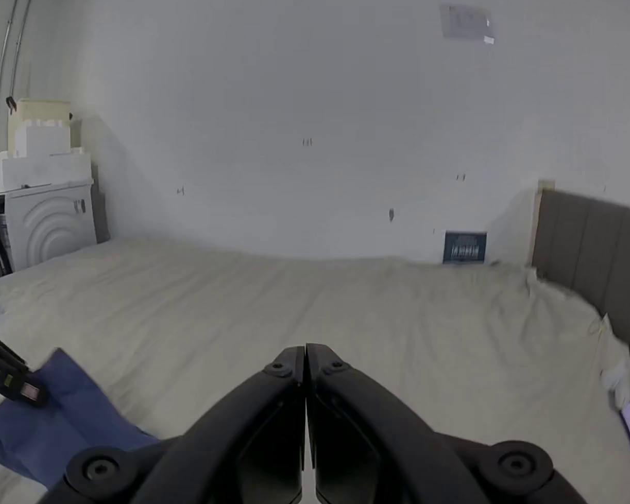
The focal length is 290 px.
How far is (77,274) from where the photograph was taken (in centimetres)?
85.3

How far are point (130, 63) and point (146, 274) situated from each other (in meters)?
1.20

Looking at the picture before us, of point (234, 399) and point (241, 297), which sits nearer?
point (234, 399)

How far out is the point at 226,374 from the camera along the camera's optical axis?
0.49m

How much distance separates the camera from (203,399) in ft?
1.41

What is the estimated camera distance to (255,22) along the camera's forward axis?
0.98 m

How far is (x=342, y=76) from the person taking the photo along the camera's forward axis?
3.244 feet

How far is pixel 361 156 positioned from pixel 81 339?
1072 mm

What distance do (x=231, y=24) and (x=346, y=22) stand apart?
524 millimetres

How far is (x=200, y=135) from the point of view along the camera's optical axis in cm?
118.7

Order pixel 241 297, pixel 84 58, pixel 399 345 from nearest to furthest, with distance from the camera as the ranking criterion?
pixel 399 345
pixel 241 297
pixel 84 58

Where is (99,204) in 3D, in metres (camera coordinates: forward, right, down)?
(1.460, -1.319, -0.258)

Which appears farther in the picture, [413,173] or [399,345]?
[413,173]

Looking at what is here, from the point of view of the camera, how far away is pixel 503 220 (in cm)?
100.6

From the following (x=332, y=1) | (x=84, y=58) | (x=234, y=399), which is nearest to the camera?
(x=234, y=399)

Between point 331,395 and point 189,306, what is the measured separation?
29.13 inches

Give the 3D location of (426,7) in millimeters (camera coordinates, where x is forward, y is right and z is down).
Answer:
(823, 451, -947)

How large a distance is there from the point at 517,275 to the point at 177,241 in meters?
1.47

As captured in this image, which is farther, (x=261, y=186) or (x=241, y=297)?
(x=261, y=186)

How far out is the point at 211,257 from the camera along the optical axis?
1136 millimetres

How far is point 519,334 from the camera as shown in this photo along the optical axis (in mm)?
534

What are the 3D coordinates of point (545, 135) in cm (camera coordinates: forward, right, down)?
(86.3, 92.3, -43.6)

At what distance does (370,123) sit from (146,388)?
3.512 feet
